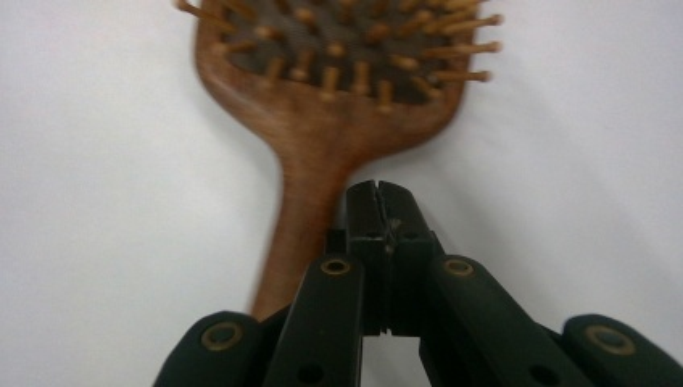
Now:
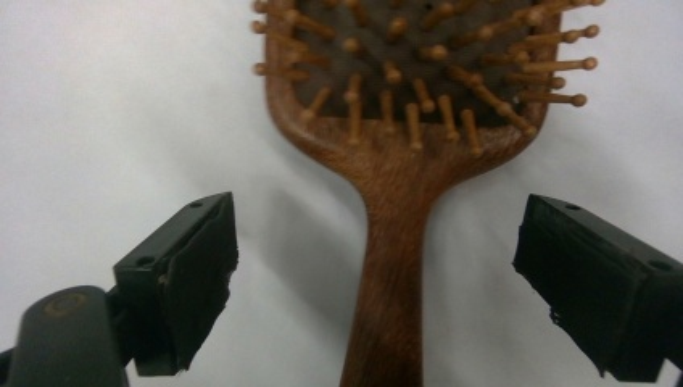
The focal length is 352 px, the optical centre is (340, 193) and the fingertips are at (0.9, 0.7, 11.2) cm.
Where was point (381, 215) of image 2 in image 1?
[296, 177]
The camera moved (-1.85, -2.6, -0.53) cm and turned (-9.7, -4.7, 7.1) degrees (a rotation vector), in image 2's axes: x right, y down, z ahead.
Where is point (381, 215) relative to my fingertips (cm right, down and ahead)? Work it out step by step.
In image 1: (296, 177)
Lens distortion: small
Corrected for the turn = (296, 177) rotated by (9.7, 4.7, -7.1) degrees = (319, 121)
Shift in y = 121 − 215 = -94 px
Pixels from centre = 121 − 193 = -72 px
Depth = (focal length × move down − pixels from centre × move ahead) ÷ shift = (352 × (-2.6) − (-72) × (-0.53)) ÷ (-94) = (-915.2 − 38.16) ÷ (-94) = -953.36 ÷ (-94) = 10.1 cm
Right of the camera = (x − centre x) × depth ÷ focal length = (381 − 340) × 10.1 ÷ 352 = 1.2 cm
Down from the camera = (y − centre y) × depth ÷ focal length = (215 − 193) × 10.1 ÷ 352 = 0.6 cm
From the fingertips = (right, down, depth) − fingertips = (1.2, 0.6, 10.1) − (0.9, 0.7, 11.2) = (0.3, -0.1, -1.1) cm
Is that point where the fingertips would close? yes
